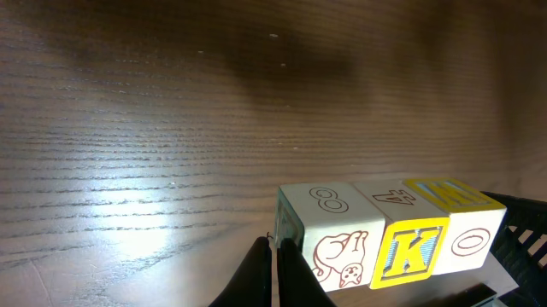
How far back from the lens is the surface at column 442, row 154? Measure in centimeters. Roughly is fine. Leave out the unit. 28
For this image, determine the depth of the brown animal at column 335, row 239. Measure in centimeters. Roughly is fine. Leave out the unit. 9
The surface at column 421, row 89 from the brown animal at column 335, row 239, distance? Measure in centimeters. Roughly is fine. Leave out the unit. 20
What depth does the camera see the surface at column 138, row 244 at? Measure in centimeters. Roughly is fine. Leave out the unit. 17
